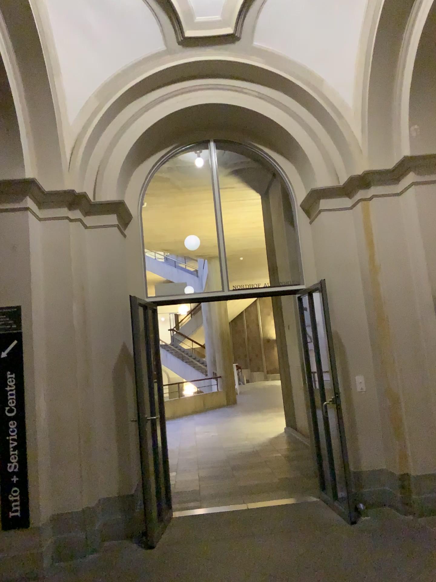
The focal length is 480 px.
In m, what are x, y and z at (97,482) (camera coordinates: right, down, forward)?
(-1.04, 1.72, 4.22)

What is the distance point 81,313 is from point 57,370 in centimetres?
58

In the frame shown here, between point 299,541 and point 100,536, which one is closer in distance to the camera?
point 299,541

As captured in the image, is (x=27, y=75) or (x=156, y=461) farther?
(x=156, y=461)

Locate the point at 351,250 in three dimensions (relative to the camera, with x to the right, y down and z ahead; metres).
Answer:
(1.34, -0.34, 4.78)

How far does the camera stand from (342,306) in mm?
4844

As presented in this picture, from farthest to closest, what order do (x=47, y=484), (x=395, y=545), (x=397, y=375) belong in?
(x=397, y=375) → (x=47, y=484) → (x=395, y=545)

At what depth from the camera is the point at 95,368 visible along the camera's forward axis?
4.43 metres

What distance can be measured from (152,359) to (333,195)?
2.43m

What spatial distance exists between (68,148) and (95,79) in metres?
0.69

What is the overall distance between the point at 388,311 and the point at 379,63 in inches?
89.1

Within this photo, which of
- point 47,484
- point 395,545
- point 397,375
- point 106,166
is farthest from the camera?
point 106,166

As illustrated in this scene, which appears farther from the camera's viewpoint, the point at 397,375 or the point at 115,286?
the point at 115,286

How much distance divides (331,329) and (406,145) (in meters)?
1.84

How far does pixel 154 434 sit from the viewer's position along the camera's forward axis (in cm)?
454

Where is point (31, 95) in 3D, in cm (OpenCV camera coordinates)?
(-158, -161, 411)

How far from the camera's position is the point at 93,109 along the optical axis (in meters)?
4.57

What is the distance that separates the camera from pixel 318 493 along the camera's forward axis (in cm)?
477

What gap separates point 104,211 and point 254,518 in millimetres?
3212

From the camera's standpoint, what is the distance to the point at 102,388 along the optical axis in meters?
4.43

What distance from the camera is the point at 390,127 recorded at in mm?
4398

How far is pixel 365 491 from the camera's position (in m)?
4.46

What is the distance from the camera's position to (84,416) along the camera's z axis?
4242mm
